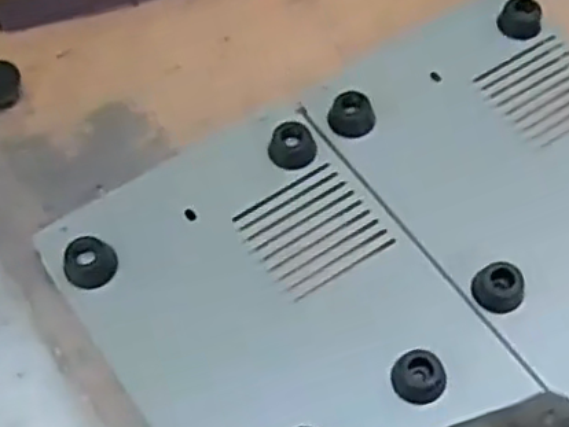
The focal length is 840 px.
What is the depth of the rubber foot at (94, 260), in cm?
40.3
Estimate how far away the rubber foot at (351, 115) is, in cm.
44.3
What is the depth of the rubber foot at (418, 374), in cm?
38.0
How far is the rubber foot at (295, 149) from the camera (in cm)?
43.3
